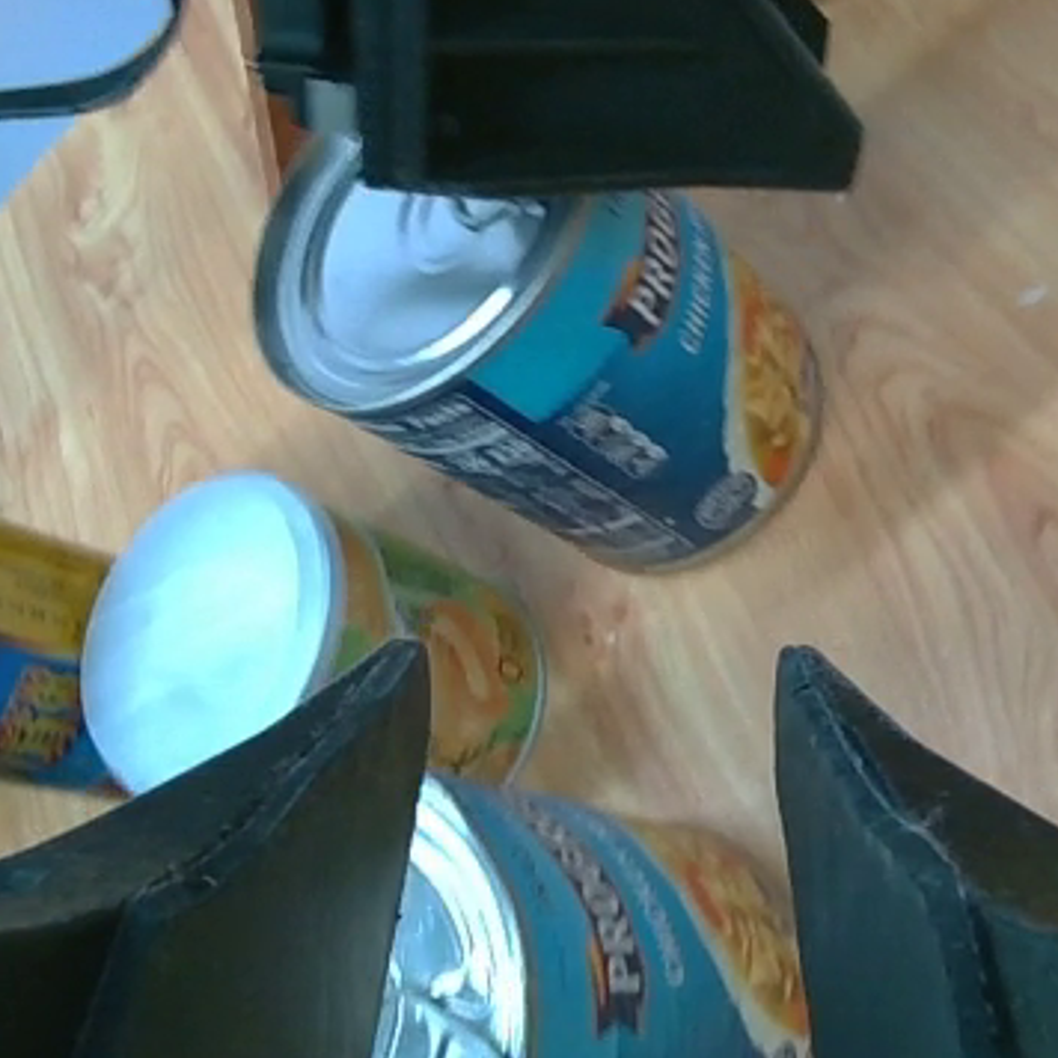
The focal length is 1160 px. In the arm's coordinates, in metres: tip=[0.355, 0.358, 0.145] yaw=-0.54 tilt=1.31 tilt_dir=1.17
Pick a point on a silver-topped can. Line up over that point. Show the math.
Silver-topped can: at (581, 358)
Spot straight below the gripper: (891, 818)
Offset right in the picture ≈ -0.026 m
Offset up in the picture ≈ 0.074 m
Picture right, in the arm's axes = (cos(yaw), sin(yaw)) = (cos(-0.54), sin(-0.54)) = (0.858, -0.514)
Picture up, in the arm's axes = (-sin(yaw), cos(yaw)) = (0.514, 0.858)
Move = offset right × picture right + offset up × picture up = -0.026 × (0.858, -0.514) + 0.074 × (0.514, 0.858) = (0.016, 0.077) m
New position = tip + move = (0.355, 0.358) + (0.016, 0.077) = (0.371, 0.435) m
Length of the move = √(0.016² + 0.077²) = 0.079 m
Already lined up (within 0.02 m)? 0.079 ≥ 0.02, so no
